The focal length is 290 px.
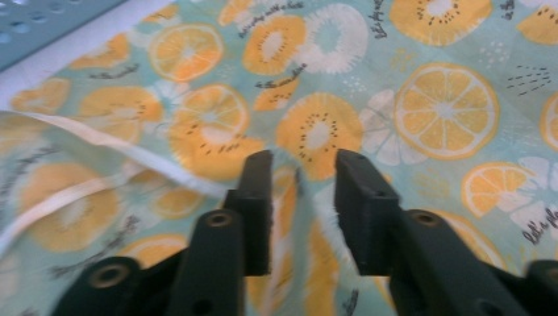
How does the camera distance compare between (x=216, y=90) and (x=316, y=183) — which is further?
(x=216, y=90)

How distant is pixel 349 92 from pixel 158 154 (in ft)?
0.384

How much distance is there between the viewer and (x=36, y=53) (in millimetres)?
232

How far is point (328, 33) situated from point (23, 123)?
0.209 meters

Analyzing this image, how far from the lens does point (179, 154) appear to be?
0.170m

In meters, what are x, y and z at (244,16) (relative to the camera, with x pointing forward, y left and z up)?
(0.198, 0.023, 0.099)

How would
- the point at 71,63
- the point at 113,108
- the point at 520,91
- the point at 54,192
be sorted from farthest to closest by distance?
the point at 71,63 > the point at 113,108 > the point at 54,192 > the point at 520,91

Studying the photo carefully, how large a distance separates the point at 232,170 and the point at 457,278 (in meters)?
0.125

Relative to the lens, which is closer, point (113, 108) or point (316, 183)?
point (316, 183)

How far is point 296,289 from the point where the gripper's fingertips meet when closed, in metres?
0.057

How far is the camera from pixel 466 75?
14.5cm

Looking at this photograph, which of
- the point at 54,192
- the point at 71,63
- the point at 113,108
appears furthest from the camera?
the point at 71,63

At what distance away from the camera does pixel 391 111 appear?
152mm

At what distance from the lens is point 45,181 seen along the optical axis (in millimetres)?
172

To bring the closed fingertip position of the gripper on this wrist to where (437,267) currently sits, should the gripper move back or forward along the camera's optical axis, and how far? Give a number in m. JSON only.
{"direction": "back", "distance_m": 0.057}

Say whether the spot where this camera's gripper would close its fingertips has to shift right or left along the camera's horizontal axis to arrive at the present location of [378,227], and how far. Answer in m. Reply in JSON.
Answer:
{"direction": "right", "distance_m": 0.018}

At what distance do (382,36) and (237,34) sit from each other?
94 mm

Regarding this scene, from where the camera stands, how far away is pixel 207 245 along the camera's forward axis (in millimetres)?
62

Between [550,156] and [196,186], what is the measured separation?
0.592 feet

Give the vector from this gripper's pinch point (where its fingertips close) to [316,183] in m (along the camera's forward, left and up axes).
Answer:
(0.040, -0.012, -0.005)

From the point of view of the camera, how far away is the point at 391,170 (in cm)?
14.8

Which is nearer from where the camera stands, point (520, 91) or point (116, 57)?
point (520, 91)

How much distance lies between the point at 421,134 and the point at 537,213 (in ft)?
0.207

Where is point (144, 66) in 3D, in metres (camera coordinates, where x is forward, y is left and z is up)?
(0.203, 0.095, 0.066)

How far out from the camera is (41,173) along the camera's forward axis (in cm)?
17.4

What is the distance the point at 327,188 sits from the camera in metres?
0.151

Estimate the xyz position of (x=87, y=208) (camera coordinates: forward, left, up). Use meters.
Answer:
(0.162, 0.109, -0.028)
